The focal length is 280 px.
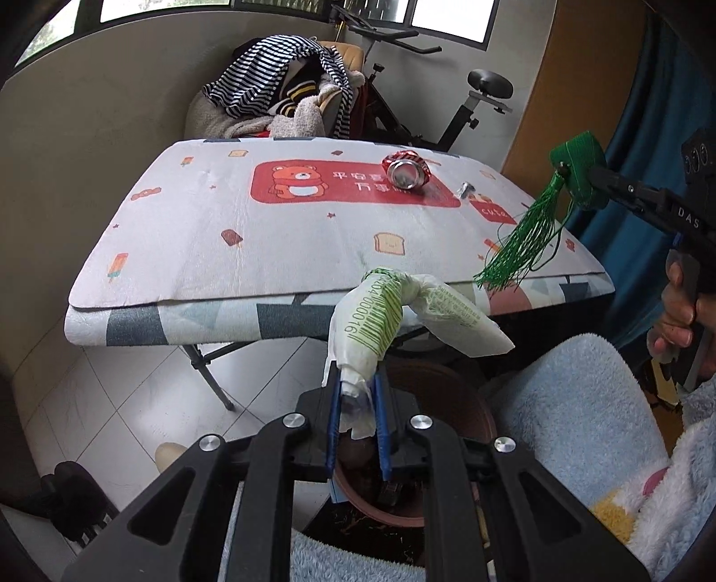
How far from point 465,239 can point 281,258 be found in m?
0.274

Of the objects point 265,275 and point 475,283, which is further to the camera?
point 475,283

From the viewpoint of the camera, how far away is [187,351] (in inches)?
15.69

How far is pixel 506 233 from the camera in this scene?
1.456 ft

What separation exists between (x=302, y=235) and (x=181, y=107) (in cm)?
97.7

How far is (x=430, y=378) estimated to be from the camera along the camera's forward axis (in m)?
0.430

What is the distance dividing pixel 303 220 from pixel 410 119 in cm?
131.9

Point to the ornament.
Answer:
(580, 170)

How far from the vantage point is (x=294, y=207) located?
14.90 inches

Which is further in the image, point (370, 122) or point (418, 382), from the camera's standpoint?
point (370, 122)

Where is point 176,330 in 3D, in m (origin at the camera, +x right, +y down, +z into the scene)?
(-0.178, 0.038, 0.226)

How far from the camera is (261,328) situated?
24.8 centimetres

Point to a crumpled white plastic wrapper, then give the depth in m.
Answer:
[380,313], 0.139 m

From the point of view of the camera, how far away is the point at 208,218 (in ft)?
1.094

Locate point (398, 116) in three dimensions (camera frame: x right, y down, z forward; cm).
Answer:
(22.9, -98.0, 131.5)

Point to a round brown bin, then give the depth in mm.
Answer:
(447,403), 439 mm

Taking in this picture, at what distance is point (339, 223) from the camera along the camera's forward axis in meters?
0.367

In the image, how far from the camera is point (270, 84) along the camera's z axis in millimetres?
713

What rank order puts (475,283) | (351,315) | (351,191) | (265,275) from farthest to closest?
(351,191)
(475,283)
(265,275)
(351,315)

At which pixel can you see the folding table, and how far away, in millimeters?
(223,233), 318 millimeters

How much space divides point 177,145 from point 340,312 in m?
0.686
